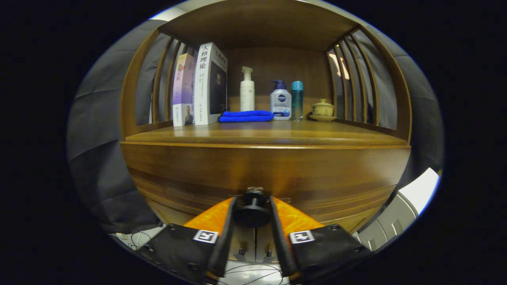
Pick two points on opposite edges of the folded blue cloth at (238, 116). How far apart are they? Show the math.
Real size ≈ 13.7 cm
Edge pixels: (219, 117), (273, 115)
Size in pixels = √((273 - 219)² + (117 - 115)²) = 54 px
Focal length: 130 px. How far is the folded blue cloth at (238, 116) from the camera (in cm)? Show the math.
Depth = focal length × real size / size in pixels = 130 × 13.7 / 54 = 33.0 cm
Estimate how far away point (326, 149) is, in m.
0.123
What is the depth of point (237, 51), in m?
0.378
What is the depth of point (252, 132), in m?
0.168
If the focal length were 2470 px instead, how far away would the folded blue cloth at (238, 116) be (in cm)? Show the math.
Depth = focal length × real size / size in pixels = 2470 × 13.7 / 54 = 626.6 cm
